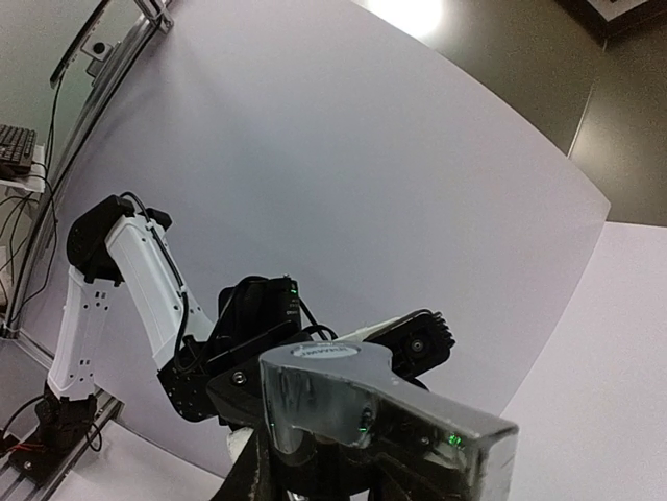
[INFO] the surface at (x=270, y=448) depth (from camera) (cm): 7.4
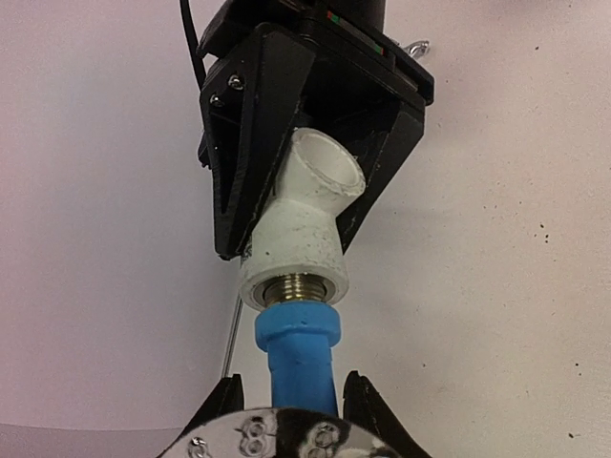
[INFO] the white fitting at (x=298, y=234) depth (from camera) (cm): 10.4
